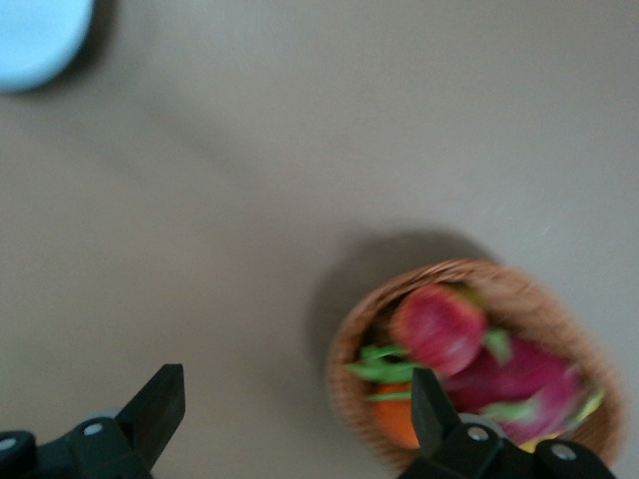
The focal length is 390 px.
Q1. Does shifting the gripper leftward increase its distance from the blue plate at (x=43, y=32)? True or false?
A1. false

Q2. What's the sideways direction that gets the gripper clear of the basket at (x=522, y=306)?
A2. left

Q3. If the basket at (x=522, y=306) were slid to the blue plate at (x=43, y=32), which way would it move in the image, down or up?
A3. up

